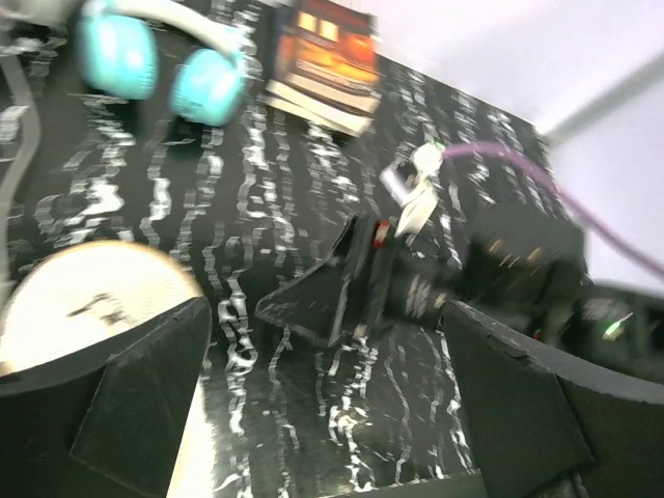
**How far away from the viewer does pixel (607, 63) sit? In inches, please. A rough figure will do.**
About 32in.

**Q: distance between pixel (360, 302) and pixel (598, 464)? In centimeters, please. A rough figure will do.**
About 26cm.

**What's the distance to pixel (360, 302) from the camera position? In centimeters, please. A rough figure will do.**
About 32cm.

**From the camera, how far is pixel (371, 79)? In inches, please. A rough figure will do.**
About 24in.

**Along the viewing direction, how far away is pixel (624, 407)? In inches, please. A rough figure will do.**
About 2in.

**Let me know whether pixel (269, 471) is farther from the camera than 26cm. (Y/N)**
Y.

